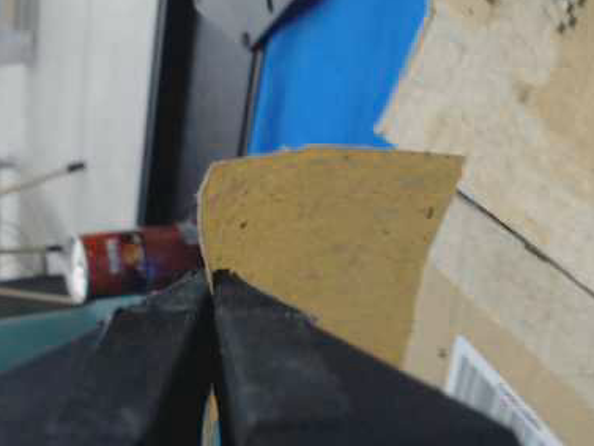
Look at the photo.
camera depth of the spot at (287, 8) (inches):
18.3
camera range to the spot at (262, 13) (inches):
19.0
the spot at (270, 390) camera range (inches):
3.4
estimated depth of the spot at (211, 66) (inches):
22.5
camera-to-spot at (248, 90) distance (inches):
20.4
